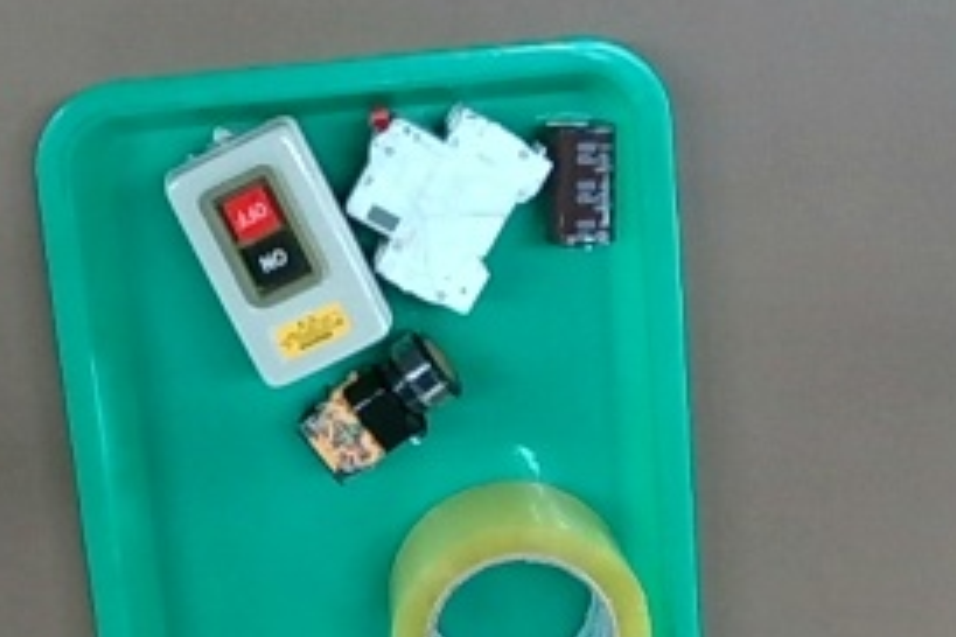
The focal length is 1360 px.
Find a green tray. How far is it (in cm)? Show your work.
Position in the image: (236, 558)
Edges: (75, 457), (685, 399)
Size in the image = √((685 − 75)² + (457 − 399)²) = 613 px
True size ≈ 26.5 cm
Depth = focal length × true size / size in the image = 1360 × 26.5 / 613 = 58.8 cm
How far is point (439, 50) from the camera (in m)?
0.571
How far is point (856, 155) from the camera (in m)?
0.588
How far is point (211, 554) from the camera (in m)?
0.616
